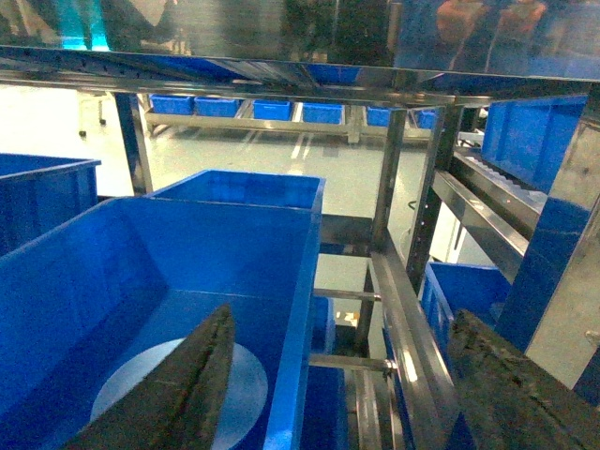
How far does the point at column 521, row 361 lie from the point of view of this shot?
About 7.8 cm from the camera.
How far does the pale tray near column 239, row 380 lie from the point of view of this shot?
About 45.2 cm from the camera.
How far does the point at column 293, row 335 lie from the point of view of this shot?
About 30.3 cm from the camera.
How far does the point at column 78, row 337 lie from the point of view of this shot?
About 49.9 cm from the camera.
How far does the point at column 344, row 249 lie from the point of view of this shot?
About 98.2 cm from the camera.
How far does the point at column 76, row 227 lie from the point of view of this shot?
About 48.4 cm from the camera.
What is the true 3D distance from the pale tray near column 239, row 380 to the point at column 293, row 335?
~19.1 cm
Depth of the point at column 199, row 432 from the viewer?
Close to 7.7 cm.
